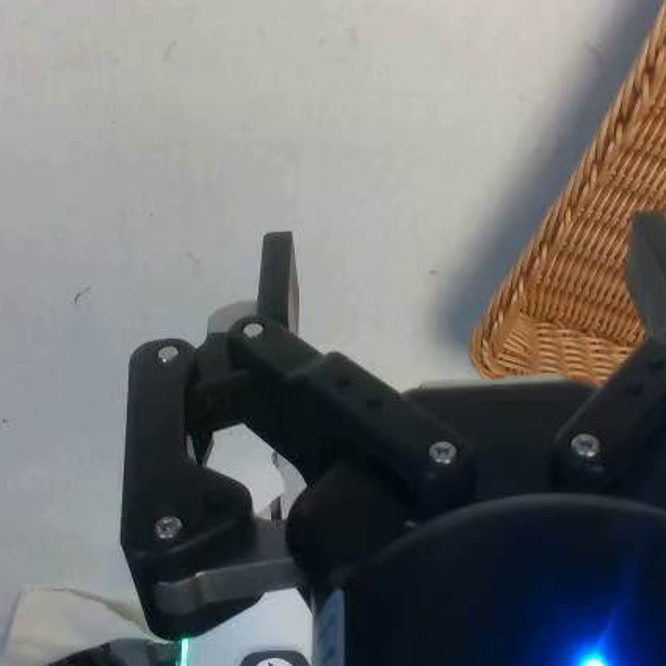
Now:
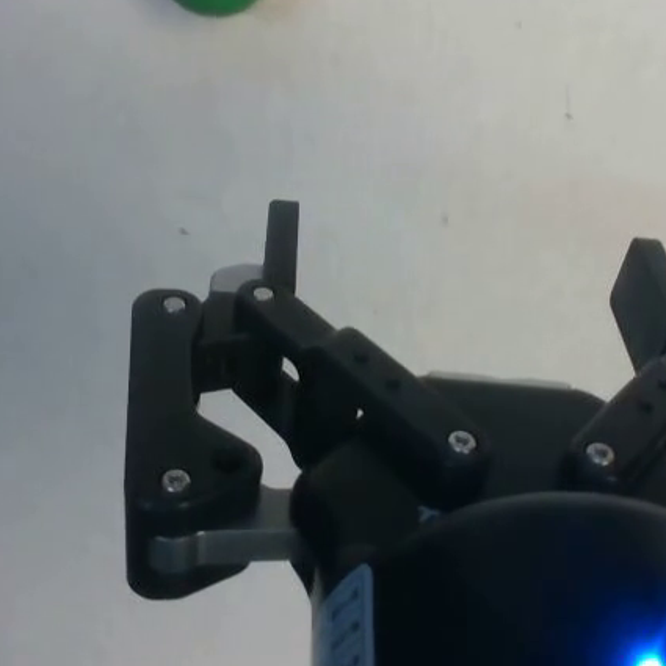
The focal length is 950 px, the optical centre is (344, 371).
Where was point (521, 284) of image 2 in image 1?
out of view
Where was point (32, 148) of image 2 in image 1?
out of view
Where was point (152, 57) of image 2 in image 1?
out of view
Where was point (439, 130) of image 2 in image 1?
out of view
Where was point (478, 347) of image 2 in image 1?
[203, 18]
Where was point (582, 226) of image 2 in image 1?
out of view
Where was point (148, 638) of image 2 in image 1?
[30, 378]
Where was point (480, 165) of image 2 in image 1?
out of view
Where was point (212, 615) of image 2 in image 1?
[77, 347]
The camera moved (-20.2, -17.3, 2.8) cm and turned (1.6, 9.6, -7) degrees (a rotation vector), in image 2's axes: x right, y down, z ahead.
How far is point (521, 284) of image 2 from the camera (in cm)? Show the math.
Match in image 1: out of view, so can't triangulate
Depth by eye ≈ 44.5 cm
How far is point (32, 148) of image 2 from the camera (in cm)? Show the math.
Match in image 1: out of view, so can't triangulate
Depth by eye ≈ 38.9 cm
